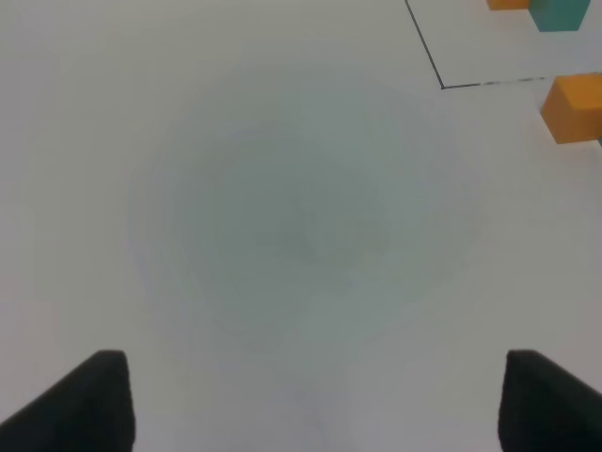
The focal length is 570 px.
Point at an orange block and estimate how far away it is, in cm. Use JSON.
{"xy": [571, 112], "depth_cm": 46.4}
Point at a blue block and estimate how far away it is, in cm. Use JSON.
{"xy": [561, 19], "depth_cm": 57.2}
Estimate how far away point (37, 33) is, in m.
0.569
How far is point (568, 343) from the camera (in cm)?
37.9
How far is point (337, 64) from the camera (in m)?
0.545
